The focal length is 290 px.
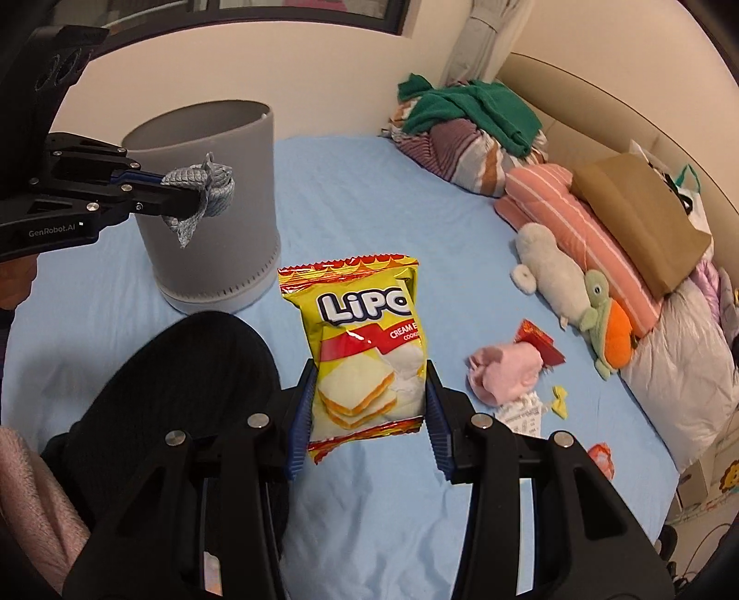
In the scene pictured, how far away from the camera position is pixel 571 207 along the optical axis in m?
0.603

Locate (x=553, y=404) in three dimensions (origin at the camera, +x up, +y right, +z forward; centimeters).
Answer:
(-19.9, 34.1, 41.9)

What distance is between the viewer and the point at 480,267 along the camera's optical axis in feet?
2.039

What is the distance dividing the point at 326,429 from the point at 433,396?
0.041 meters

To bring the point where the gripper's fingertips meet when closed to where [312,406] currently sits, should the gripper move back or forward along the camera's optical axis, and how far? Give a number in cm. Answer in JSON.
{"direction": "back", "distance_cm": 3.2}

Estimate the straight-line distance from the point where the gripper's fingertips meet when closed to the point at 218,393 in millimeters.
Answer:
204

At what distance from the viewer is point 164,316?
390 mm

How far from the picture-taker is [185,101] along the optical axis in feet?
2.043

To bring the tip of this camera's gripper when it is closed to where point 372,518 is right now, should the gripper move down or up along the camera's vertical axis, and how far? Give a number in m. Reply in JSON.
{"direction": "down", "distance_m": 0.240}

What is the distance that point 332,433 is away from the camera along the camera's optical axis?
9.6 cm

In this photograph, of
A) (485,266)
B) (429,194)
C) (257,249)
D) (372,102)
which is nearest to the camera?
(257,249)

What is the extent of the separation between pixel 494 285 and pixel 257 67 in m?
0.997

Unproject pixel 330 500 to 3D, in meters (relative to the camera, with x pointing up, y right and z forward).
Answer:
(-0.252, -0.048, 0.285)

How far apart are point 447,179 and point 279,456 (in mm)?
994

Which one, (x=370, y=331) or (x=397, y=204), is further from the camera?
(x=397, y=204)

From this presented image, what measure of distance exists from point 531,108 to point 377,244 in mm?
1114

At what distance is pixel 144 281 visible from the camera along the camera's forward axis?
0.421 meters

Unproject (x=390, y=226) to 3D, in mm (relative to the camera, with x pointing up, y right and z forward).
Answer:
(165, 49, 655)

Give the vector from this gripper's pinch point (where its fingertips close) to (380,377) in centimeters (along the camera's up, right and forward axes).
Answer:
(0.8, 0.3, -3.3)

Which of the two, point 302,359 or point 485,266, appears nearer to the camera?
point 302,359

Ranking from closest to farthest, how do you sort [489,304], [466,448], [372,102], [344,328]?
[466,448] < [344,328] < [489,304] < [372,102]

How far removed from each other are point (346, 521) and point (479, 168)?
37.62 inches

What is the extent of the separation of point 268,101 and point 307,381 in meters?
1.054

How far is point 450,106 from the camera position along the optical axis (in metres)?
0.793

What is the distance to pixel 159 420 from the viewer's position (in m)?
0.225

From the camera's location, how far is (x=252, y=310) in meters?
0.438
